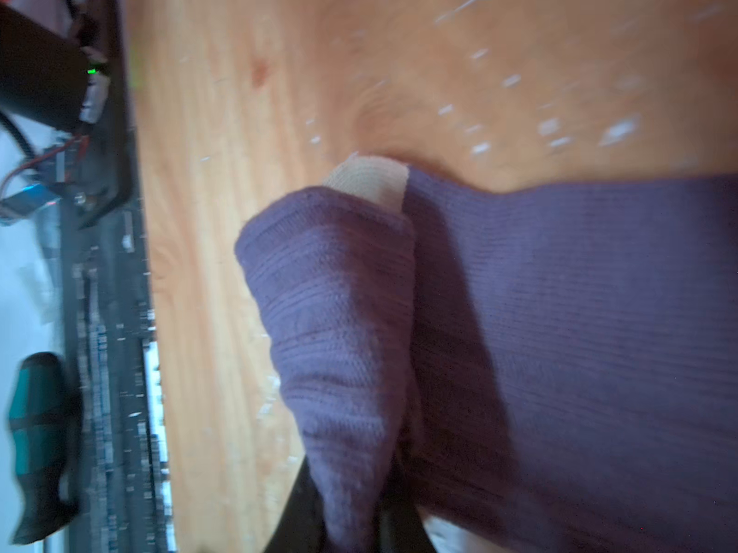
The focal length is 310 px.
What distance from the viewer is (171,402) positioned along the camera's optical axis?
17.2 centimetres

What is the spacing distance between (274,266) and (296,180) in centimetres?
7.1

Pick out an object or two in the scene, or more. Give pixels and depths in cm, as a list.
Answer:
- purple sock (337, 335): 7.7 cm

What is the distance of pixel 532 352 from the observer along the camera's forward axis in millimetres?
93

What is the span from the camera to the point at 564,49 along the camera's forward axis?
0.341 ft

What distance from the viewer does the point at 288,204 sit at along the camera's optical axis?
87 millimetres

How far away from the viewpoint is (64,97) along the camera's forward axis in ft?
0.69

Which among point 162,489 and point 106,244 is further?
point 106,244

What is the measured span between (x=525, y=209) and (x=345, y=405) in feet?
0.25

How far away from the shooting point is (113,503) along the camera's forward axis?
7.49 inches

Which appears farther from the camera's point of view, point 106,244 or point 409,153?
point 106,244

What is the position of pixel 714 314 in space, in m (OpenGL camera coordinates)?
(0.079, -0.008, -0.077)

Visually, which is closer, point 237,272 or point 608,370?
point 608,370

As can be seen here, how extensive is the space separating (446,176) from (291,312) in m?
0.07

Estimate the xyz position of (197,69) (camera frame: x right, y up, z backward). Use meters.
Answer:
(-0.111, 0.125, -0.189)

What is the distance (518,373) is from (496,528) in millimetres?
42

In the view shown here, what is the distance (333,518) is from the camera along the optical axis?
0.208ft

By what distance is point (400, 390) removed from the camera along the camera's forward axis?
3.04 inches
